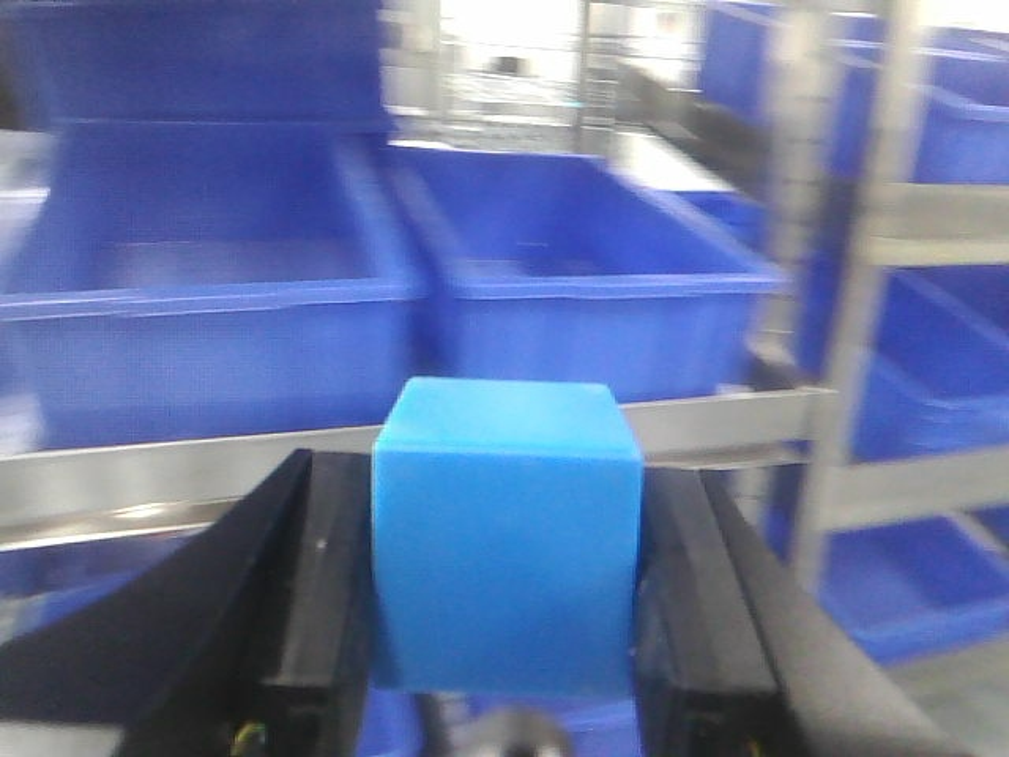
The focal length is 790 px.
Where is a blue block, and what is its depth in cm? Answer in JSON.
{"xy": [506, 508], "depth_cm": 10.0}
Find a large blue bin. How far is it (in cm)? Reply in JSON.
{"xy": [243, 261], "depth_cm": 100.9}
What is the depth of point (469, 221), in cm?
116.0
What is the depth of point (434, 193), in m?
1.126
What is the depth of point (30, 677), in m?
0.062
